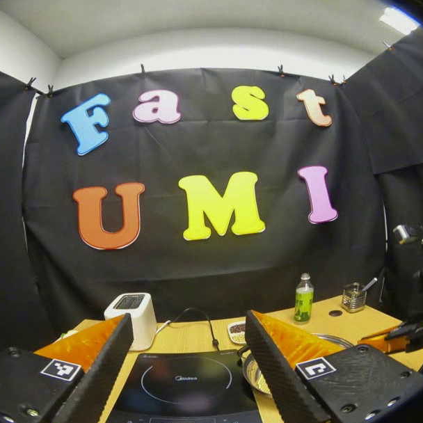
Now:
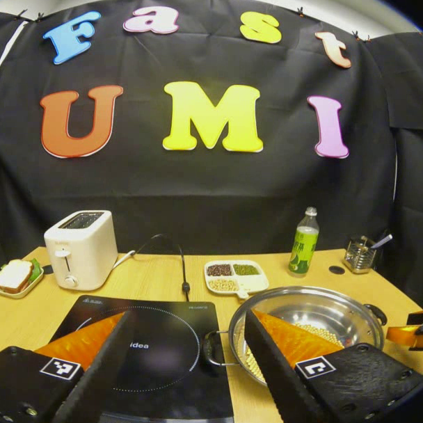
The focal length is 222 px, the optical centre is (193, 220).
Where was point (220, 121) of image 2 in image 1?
[227, 210]
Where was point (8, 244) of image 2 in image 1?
[55, 318]
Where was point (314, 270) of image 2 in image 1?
[316, 317]
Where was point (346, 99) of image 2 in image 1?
[330, 159]
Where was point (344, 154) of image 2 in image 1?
[333, 216]
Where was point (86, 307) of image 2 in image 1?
[143, 360]
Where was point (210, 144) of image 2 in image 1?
[222, 231]
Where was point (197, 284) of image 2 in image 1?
[224, 339]
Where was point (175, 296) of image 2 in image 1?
[208, 348]
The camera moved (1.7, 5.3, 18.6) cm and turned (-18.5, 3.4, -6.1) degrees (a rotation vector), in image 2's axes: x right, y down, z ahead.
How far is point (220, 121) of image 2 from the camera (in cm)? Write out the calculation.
Same point in image 1: (227, 210)
Lens distortion: too large to triangulate
Estimated depth ≈ 68.0 cm
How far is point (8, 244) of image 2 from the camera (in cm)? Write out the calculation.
Same point in image 1: (55, 318)
Lens distortion: too large to triangulate
Estimated depth ≈ 68.2 cm
